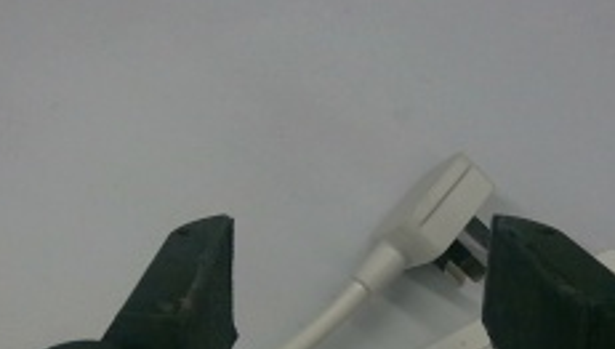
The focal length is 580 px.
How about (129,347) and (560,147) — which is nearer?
(129,347)

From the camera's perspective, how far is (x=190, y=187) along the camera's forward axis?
0.756 feet

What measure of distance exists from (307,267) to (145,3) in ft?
0.54

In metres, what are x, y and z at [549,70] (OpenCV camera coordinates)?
(0.100, -0.042, 0.243)

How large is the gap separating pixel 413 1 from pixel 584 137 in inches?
3.90

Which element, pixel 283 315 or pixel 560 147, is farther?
pixel 560 147

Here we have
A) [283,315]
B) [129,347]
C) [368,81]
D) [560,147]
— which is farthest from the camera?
[368,81]

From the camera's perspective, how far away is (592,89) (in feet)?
0.77

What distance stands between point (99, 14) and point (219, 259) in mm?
235

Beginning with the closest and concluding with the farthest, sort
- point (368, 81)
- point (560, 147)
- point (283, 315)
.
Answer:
point (283, 315) → point (560, 147) → point (368, 81)

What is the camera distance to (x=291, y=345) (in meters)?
0.17

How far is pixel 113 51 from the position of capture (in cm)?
27.5

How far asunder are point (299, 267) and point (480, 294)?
64 millimetres

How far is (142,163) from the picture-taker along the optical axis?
0.24m

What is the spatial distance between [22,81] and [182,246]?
21.8 cm

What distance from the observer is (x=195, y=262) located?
86 mm

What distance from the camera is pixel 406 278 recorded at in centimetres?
20.0

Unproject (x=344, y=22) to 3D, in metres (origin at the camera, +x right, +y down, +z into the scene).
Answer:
(0.017, -0.068, 0.270)

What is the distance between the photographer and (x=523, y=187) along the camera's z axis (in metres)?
0.21

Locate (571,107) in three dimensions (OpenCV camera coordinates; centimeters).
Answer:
(10.5, -2.6, 23.2)

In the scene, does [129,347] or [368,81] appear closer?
[129,347]

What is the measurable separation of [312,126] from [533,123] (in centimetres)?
8.7

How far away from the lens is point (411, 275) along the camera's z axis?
7.91 inches
